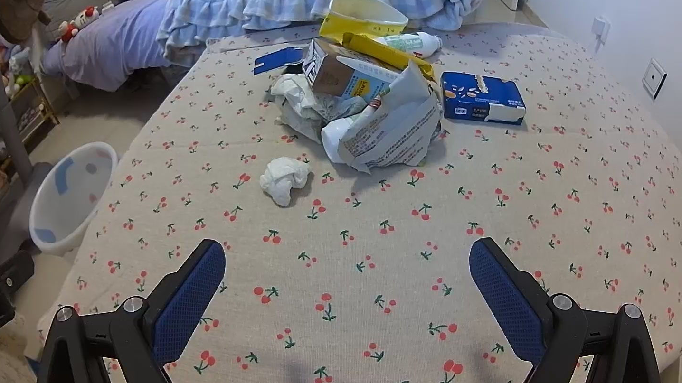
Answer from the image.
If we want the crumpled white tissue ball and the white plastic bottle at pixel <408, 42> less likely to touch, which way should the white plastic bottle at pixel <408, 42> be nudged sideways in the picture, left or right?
right
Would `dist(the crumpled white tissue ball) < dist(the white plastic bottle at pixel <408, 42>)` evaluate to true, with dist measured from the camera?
yes
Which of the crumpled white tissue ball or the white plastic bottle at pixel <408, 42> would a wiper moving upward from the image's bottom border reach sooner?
the crumpled white tissue ball
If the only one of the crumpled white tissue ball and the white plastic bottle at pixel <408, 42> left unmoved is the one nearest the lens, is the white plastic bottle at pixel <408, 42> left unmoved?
no
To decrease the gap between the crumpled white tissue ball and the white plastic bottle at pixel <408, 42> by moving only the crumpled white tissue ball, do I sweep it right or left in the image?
right
